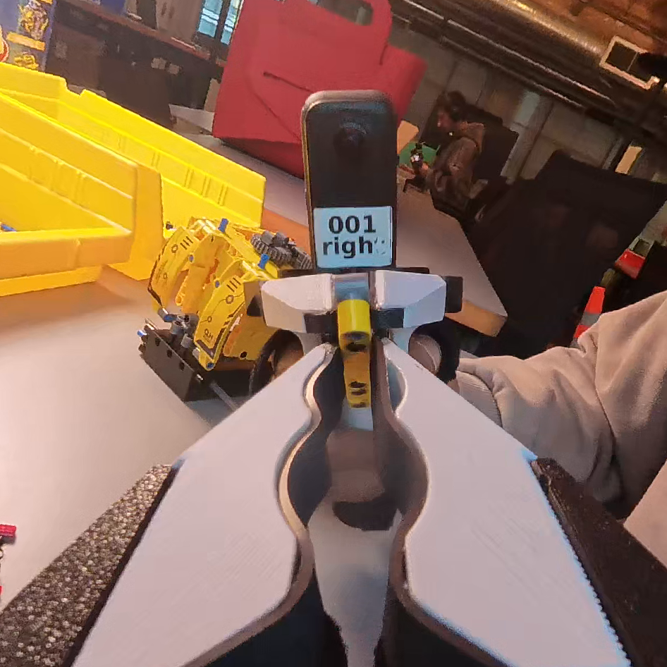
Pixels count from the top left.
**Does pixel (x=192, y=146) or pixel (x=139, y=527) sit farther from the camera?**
I think pixel (x=192, y=146).

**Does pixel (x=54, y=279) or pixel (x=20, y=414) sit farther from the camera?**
I think pixel (x=54, y=279).

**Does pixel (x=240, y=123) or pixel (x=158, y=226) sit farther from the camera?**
I think pixel (x=240, y=123).

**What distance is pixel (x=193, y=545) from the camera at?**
3.1 inches from the camera.

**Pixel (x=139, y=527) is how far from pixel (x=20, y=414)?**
Just about 10.7 inches.

